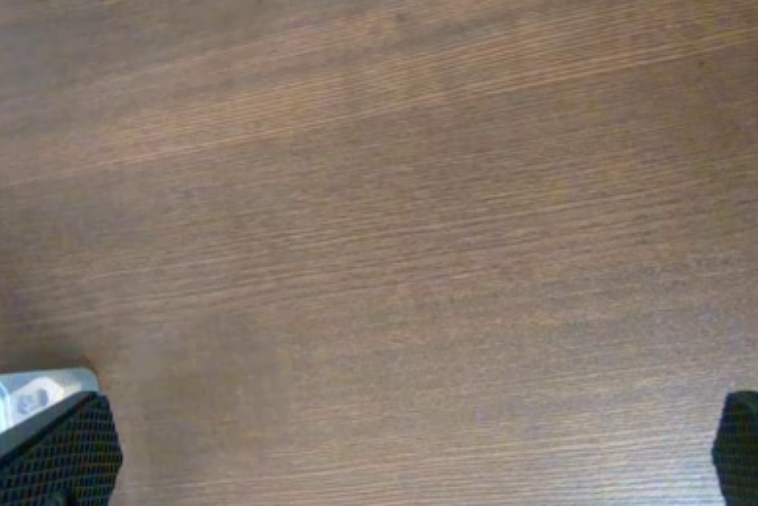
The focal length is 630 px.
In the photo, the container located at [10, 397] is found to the left of the gripper.
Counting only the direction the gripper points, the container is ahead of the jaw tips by 18.0 centimetres.
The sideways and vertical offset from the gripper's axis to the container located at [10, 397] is 20.9 centimetres to the left and 16.3 centimetres down.
